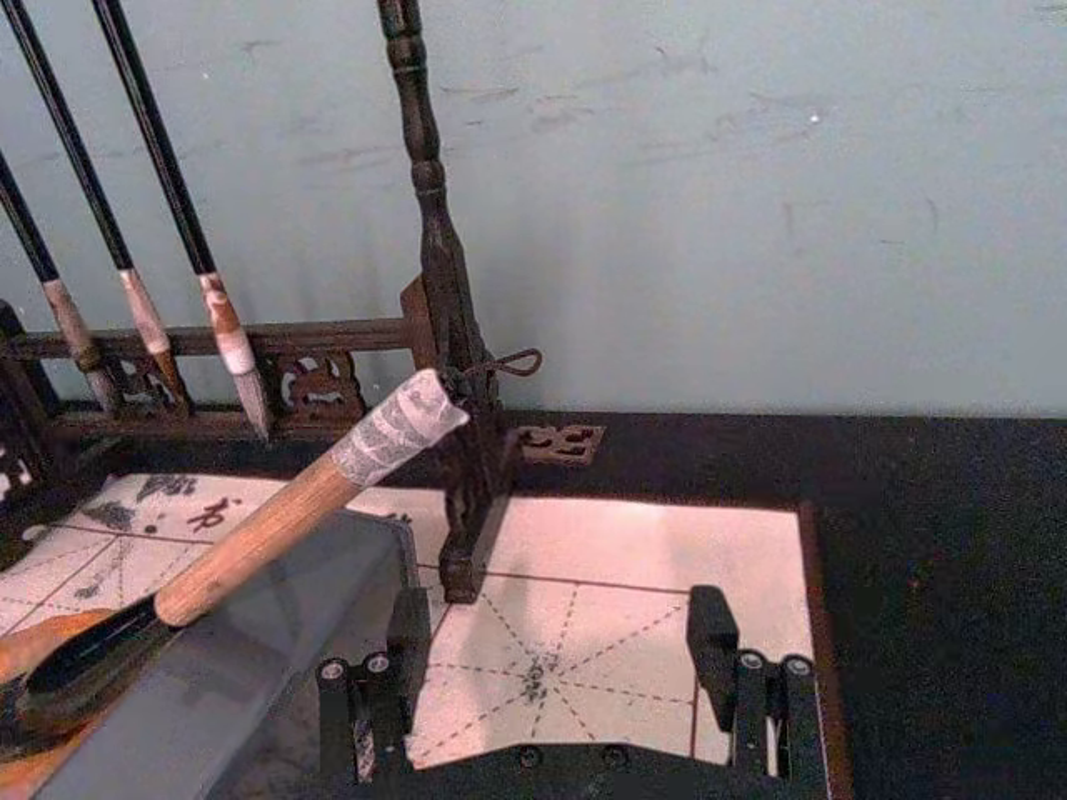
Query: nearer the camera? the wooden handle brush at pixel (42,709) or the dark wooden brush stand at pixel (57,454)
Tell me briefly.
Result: Looks like the wooden handle brush.
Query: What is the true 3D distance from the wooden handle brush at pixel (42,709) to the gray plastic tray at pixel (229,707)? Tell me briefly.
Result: I get 2.6 inches.
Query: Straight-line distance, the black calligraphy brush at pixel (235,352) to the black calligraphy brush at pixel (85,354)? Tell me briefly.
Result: My estimate is 3.2 inches.
